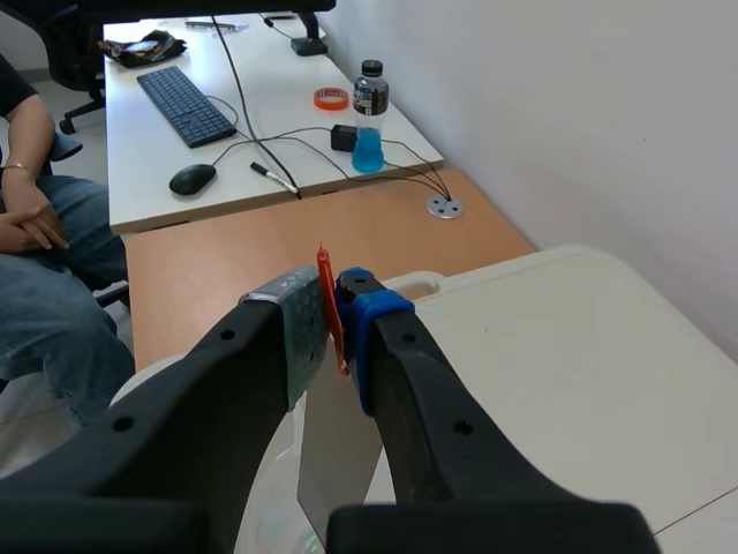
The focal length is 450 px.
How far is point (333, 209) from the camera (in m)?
0.89
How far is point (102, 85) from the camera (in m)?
2.15
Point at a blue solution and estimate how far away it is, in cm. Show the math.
Location: (367, 158)
Edge pixels: (368, 128), (368, 172)
Size in pixels = 172 − 128 = 44 px
Actual size ≈ 9.1 cm
Depth = focal length × actual size ÷ size in pixels = 450 × 9.1 ÷ 44 = 93.1 cm
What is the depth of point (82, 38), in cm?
194.7
